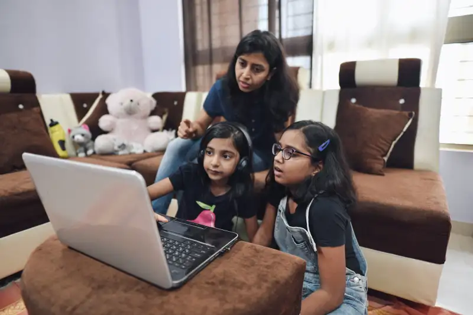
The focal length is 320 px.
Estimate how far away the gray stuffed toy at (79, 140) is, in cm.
209.4
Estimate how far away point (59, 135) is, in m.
2.02
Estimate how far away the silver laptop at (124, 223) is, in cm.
53.1
